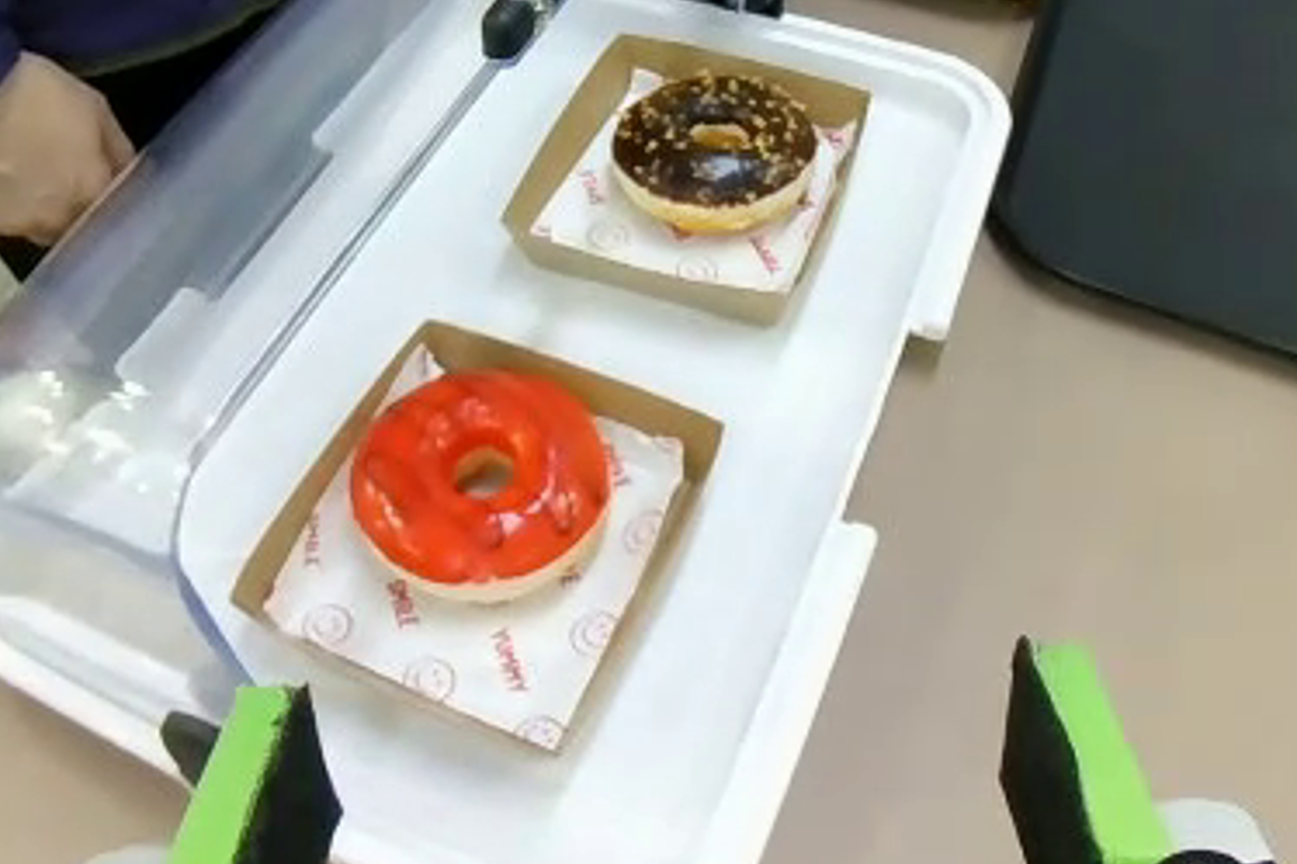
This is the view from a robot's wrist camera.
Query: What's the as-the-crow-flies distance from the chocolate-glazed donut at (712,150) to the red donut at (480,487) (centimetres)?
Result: Roughly 18.4 cm in a straight line.
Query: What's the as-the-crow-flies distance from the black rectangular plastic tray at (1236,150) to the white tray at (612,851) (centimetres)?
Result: Roughly 47.6 cm in a straight line.
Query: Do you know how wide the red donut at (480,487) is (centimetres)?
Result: Looks like 9.2 cm.
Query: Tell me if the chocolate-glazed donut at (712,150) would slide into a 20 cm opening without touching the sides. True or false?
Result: True
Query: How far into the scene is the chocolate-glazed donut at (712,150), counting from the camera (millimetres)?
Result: That's 546 mm.
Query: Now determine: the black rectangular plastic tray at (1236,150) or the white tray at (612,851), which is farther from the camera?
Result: It's the black rectangular plastic tray.
